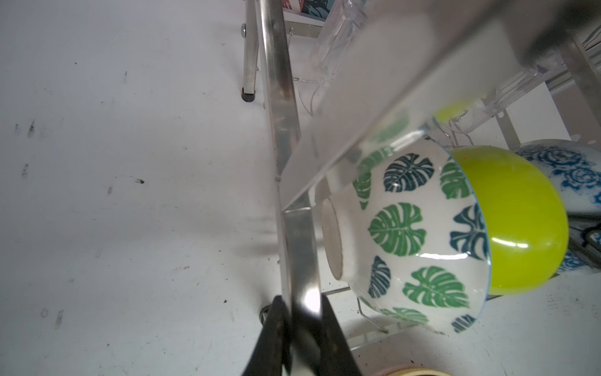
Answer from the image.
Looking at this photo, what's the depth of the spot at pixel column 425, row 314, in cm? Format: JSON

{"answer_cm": 10.3}

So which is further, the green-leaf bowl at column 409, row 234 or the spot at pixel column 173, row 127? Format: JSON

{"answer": "spot at pixel column 173, row 127"}

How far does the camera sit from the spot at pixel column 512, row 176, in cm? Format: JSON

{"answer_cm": 13.2}

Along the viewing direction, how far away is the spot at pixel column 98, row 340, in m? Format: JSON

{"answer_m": 0.160}

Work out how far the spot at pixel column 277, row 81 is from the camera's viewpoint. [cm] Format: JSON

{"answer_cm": 9.7}

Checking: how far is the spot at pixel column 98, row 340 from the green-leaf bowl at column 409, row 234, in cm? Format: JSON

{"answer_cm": 23.1}

